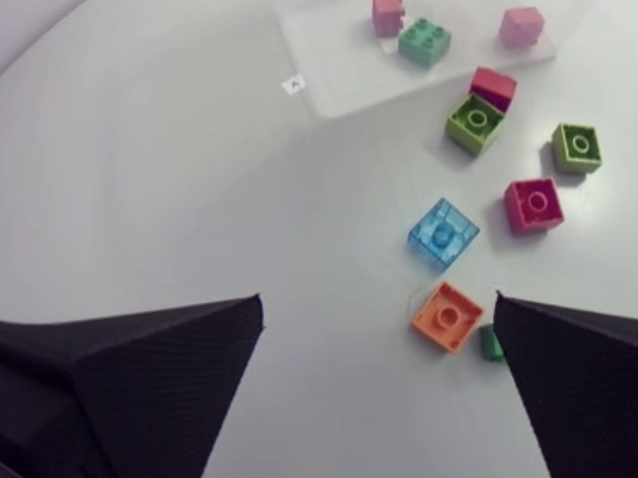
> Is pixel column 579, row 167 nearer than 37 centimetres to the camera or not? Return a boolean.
true
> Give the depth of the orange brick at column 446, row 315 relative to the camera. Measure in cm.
21.7 centimetres
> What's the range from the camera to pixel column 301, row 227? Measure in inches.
10.2 inches
